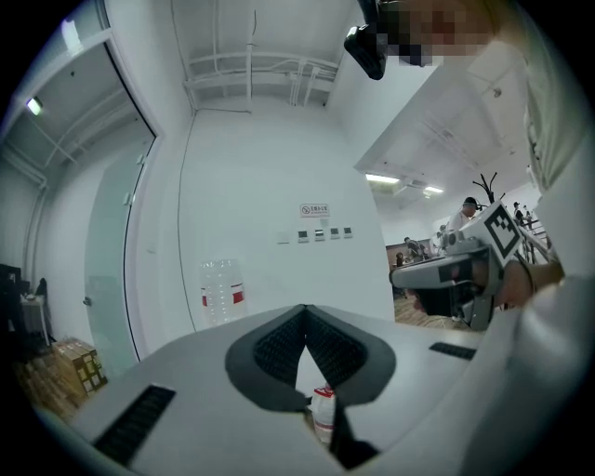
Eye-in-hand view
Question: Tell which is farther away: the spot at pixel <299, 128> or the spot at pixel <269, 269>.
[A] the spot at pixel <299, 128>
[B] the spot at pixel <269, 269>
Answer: [A]

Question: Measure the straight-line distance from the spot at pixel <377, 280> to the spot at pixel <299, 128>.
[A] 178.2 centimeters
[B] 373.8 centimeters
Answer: [A]

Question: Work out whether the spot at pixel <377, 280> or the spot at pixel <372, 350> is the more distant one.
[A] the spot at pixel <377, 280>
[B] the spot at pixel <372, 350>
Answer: [A]

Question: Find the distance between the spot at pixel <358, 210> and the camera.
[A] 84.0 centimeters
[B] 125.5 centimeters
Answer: [B]

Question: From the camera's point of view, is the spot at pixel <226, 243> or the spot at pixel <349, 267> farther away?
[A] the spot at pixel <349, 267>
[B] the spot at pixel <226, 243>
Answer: [A]

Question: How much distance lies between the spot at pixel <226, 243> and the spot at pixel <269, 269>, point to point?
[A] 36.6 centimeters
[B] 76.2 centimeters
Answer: [A]

